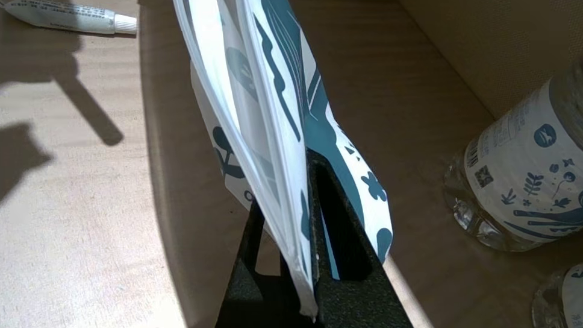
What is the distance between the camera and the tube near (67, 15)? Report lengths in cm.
Around 20.3 cm.
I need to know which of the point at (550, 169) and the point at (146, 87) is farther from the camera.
The point at (146, 87) is the more distant one.
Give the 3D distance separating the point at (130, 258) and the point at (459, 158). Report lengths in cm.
Approximately 18.6 cm.
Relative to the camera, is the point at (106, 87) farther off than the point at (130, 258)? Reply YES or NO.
YES.
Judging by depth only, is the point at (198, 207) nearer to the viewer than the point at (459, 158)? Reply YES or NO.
YES.
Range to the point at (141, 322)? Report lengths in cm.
Close to 14.9 cm.
